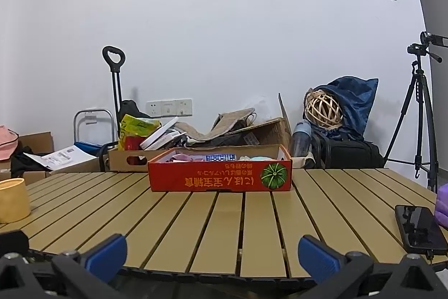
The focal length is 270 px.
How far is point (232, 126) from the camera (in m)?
0.971
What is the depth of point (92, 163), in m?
1.114
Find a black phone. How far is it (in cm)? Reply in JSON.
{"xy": [422, 235], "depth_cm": 30.4}
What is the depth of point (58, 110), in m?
1.514
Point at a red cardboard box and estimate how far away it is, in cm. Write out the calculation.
Position in the image: (199, 176)
Endpoints: (148, 172), (291, 167)
Size in pixels = √((291 - 148)² + (172 - 167)²) = 143 px
Real size ≈ 32.6 cm
Distance from the camera = focal length · real size / size in pixels = 270 · 32.6 / 143 = 61.6 cm
